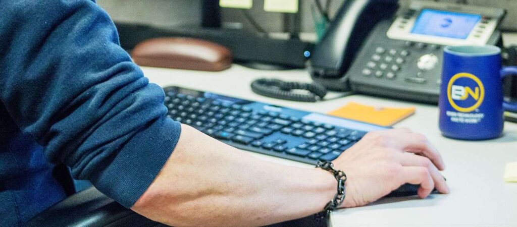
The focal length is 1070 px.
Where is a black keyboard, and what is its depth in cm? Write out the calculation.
Position in the image: (264, 125)
Edges: (165, 104), (381, 128)
Size in the image = √((381 - 165)² + (128 - 104)²) = 217 px
Physical size ≈ 28.6 cm
Distance from the camera = focal length × physical size / size in the image = 1070 × 28.6 / 217 = 141.0 cm
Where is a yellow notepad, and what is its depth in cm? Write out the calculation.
Position in the image: (373, 113)
Edges: (329, 112), (410, 115)
Size in the image = √((410 - 329)² + (115 - 112)²) = 81 px
Physical size ≈ 11.3 cm
Distance from the camera = focal length × physical size / size in the image = 1070 × 11.3 / 81 = 149.3 cm
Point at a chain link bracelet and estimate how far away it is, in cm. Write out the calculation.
Position in the image: (340, 188)
Edges: (326, 217), (333, 164)
Size in the image = √((333 - 326)² + (217 - 164)²) = 53 px
Physical size ≈ 6.1 cm
Distance from the camera = focal length × physical size / size in the image = 1070 × 6.1 / 53 = 123.2 cm
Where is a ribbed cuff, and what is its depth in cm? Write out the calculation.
Position in the image: (139, 162)
Edges: (109, 197), (174, 121)
Size in the image = √((174 - 109)² + (197 - 121)²) = 100 px
Physical size ≈ 10.8 cm
Distance from the camera = focal length × physical size / size in the image = 1070 × 10.8 / 100 = 115.6 cm
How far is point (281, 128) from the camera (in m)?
1.405
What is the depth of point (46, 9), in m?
1.119
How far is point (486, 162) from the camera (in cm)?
131.2
